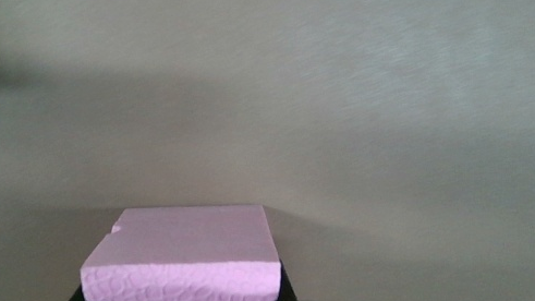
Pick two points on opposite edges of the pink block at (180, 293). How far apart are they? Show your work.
Actual size ≈ 5.6 cm
Edges: (84, 293), (277, 293)
Apparent size = 277 - 84 = 193 px
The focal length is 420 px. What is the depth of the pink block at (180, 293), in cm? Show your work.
Depth = focal length * actual size / apparent size = 420 * 5.6 / 193 = 12.2 cm
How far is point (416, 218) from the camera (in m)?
0.181
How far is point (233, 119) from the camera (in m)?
0.176
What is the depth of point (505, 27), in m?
0.171
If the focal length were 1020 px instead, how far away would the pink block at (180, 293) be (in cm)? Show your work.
Depth = focal length * actual size / apparent size = 1020 * 5.6 / 193 = 29.6 cm
